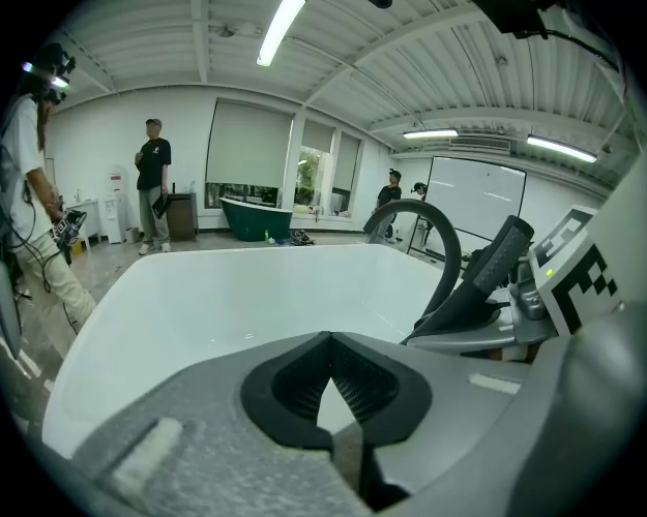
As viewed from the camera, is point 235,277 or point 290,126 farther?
point 290,126

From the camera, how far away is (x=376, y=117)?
2588mm

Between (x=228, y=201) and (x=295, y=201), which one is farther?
(x=295, y=201)

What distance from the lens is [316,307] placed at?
3.017 feet

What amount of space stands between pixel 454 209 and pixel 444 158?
67.2 centimetres

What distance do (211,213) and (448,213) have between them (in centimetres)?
364.5

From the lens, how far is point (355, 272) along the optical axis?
1033 millimetres

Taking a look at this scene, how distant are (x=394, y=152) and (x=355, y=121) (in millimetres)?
1726

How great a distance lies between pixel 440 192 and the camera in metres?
1.599

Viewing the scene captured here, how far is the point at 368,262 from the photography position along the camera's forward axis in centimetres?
107.7

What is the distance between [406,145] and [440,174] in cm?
296.7

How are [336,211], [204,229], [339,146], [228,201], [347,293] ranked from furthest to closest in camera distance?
[336,211]
[339,146]
[204,229]
[228,201]
[347,293]

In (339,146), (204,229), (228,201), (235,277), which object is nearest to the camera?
(235,277)

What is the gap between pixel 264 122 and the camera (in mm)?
2312

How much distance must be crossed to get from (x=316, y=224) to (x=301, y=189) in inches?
34.23

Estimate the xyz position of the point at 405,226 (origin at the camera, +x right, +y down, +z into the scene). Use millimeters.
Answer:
(2302, -899, 4078)

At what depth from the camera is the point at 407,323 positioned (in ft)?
2.813

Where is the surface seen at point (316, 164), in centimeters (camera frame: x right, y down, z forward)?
(-17.3, -211.6, 324.1)

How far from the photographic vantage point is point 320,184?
11.559 ft

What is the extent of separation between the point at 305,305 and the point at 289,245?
1.734 m

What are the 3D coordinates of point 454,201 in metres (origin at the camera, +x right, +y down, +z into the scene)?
(1.567, -0.696, 1.482)

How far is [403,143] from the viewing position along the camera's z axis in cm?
342.5
